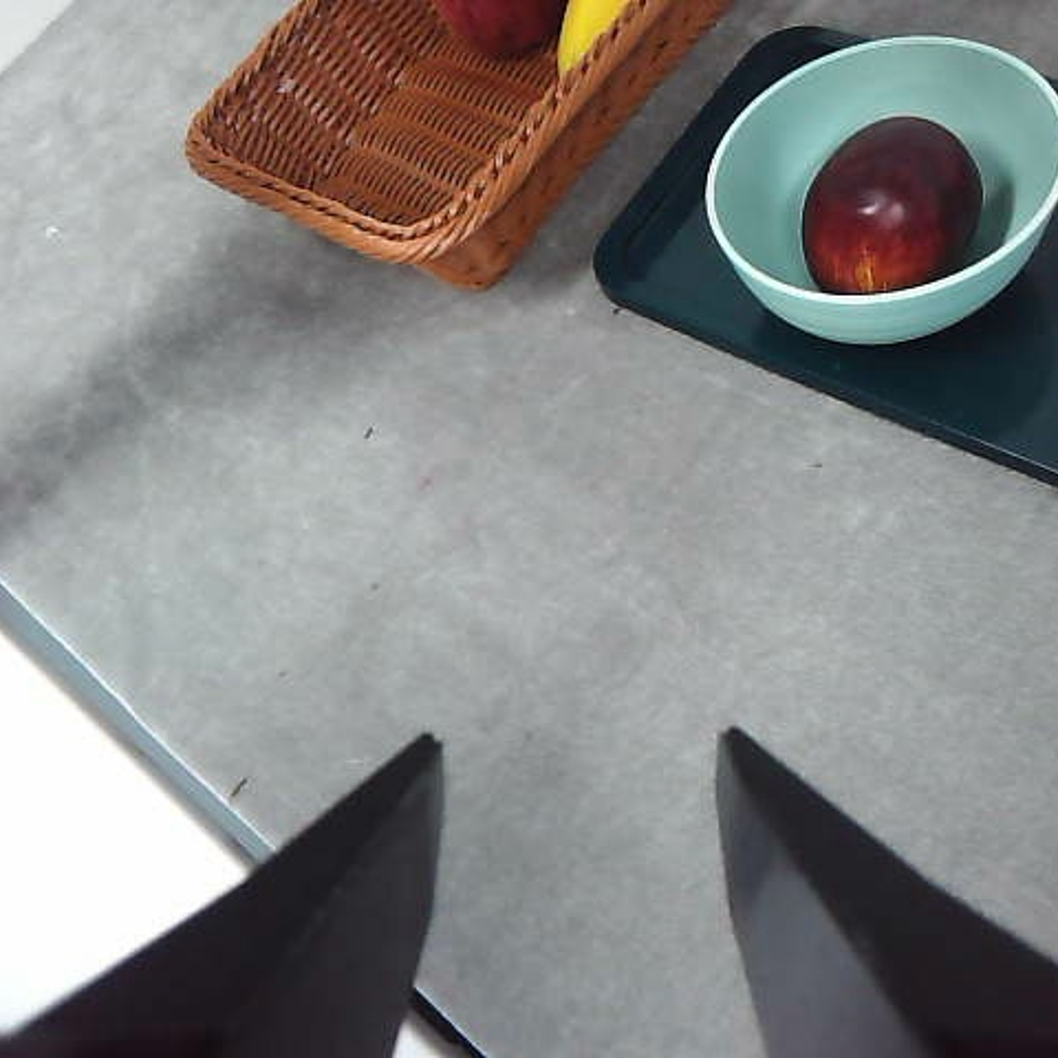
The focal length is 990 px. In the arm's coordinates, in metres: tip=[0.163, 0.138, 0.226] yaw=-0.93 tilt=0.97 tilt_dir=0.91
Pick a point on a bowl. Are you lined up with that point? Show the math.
Bowl: at (823, 113)
Where the gripper would land, going straight down: (823, 981)
Offset right in the image: about 0.042 m
Offset up in the image: about 0.298 m
Image right, in the arm's axes = (cos(yaw), sin(yaw)) = (cos(-0.93), sin(-0.93)) = (0.598, -0.802)
Image up, in the arm's axes = (-sin(yaw), cos(yaw)) = (0.802, 0.598)
Move = offset right * image right + offset up * image up = 0.042 * (0.598, -0.802) + 0.298 * (0.802, 0.598) = (0.264, 0.145) m
Goal = tip + move = (0.163, 0.138) + (0.264, 0.145) = (0.427, 0.283) m
Distance to move = sqrt(0.264^2 + 0.145^2) = 0.301 m
Lined up (within 0.02 m)? 0.301 >= 0.02, so no
